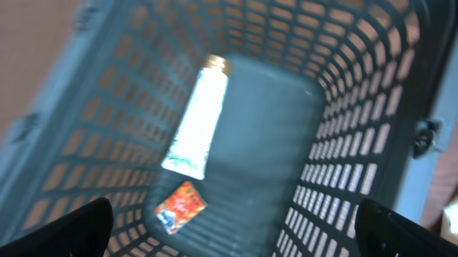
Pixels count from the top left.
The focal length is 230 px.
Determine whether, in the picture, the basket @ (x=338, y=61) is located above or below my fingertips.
The basket @ (x=338, y=61) appears above the fingertips in the picture.
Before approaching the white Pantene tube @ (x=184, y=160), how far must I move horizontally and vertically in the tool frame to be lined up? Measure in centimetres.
The gripper should go 7.6 centimetres left and 15.2 centimetres down.
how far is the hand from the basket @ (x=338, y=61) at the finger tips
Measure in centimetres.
Looks like 29.3 centimetres.
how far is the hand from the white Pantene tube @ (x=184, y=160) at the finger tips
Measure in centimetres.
Looks like 31.4 centimetres.
